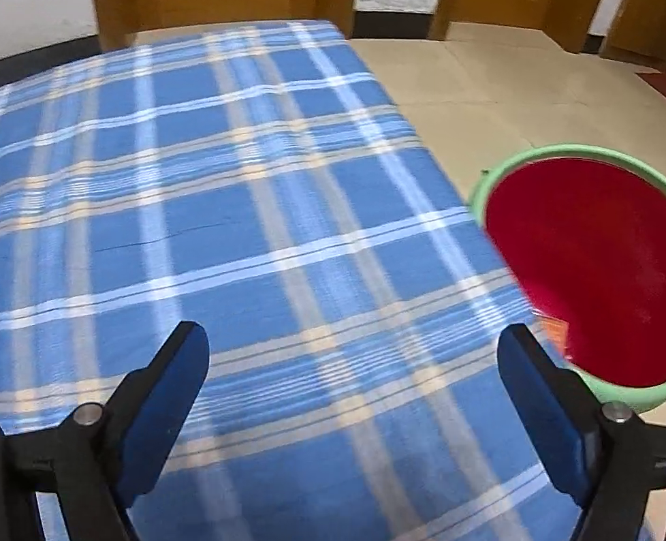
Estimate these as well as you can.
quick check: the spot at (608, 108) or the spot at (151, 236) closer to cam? the spot at (151, 236)
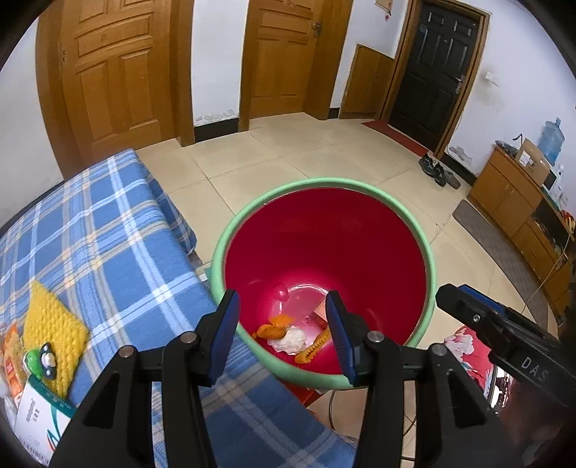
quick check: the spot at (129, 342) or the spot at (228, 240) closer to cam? the spot at (129, 342)
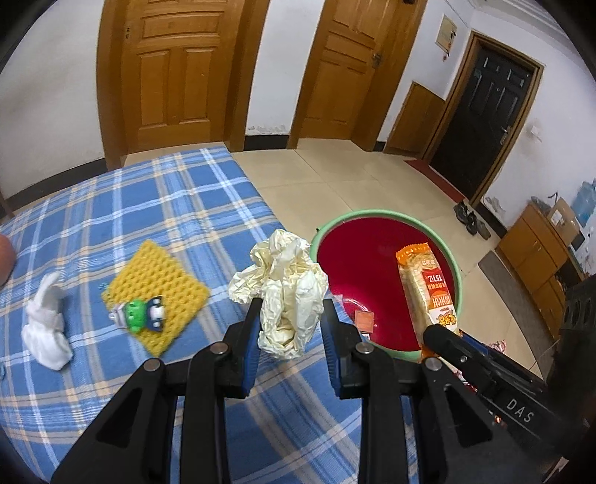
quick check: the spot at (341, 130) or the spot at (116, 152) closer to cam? the spot at (116, 152)
